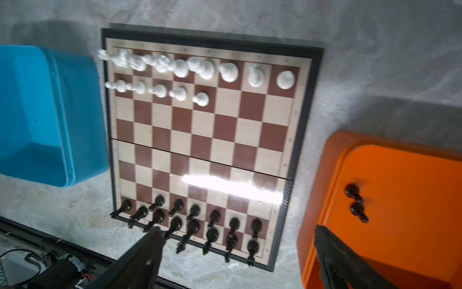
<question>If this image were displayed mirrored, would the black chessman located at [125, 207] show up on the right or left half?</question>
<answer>Right</answer>
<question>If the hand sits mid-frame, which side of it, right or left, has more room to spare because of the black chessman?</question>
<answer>Right</answer>
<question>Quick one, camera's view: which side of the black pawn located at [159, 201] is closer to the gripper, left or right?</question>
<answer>Right</answer>
